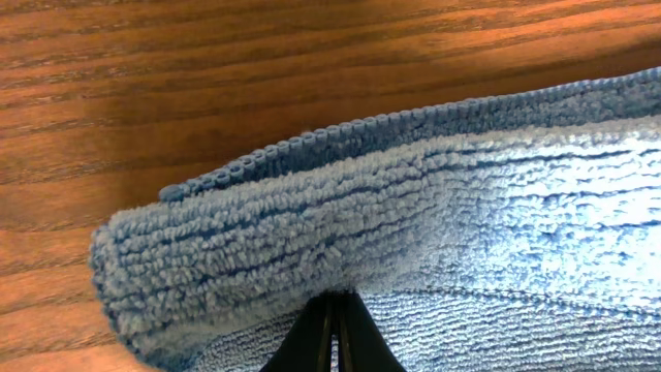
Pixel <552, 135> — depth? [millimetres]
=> 83
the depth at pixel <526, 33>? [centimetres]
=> 9.7
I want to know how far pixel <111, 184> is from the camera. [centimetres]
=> 8.3
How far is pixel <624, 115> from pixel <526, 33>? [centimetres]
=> 3.8
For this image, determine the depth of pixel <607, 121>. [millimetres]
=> 93
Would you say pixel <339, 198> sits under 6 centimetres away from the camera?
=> No.
